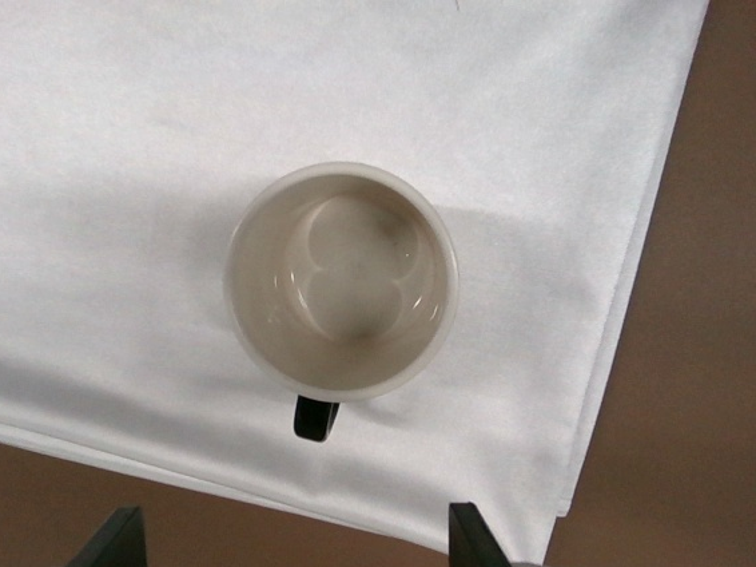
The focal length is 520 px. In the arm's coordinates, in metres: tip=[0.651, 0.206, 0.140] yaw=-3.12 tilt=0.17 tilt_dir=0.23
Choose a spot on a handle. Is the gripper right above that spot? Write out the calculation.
Handle: at (317, 417)
Spot straight below the gripper: (338, 418)
Gap right in the image ≈ -0.009 m
Gap up in the image ≈ 0.002 m
Image right, in the arm's axes = (cos(yaw), sin(yaw)) = (cos(-3.12), sin(-3.12)) = (-1.000, -0.022)
Image up, in the arm's axes = (-sin(yaw), cos(yaw)) = (0.022, -1.000)
Move = gap right · image right + gap up · image up = -0.009 · (-1.000, -0.022) + 0.002 · (0.022, -1.000) = (0.009, -0.002) m
Goal = tip + move = (0.651, 0.206) + (0.009, -0.002) = (0.660, 0.204) m
Length of the move = √(0.009² + (-0.002)²) = 0.009 m
Lined up (within 0.02 m)? 0.009 < 0.02, so yes
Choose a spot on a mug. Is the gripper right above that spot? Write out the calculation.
Mug: at (342, 281)
Spot straight below the gripper: (338, 418)
Gap right in the image ≈ -0.004 m
Gap up in the image ≈ 0.063 m
Image right, in the arm's axes = (cos(yaw), sin(yaw)) = (cos(-3.12), sin(-3.12)) = (-1.000, -0.022)
Image up, in the arm's axes = (-sin(yaw), cos(yaw)) = (0.022, -1.000)
Move = gap right · image right + gap up · image up = -0.004 · (-1.000, -0.022) + 0.063 · (0.022, -1.000) = (0.005, -0.063) m
Goal = tip + move = (0.651, 0.206) + (0.005, -0.063) = (0.656, 0.143) m
Length of the move = √(0.005² + (-0.063)²) = 0.063 m
Lined up (within 0.02 m)? 0.063 ≥ 0.02, so no
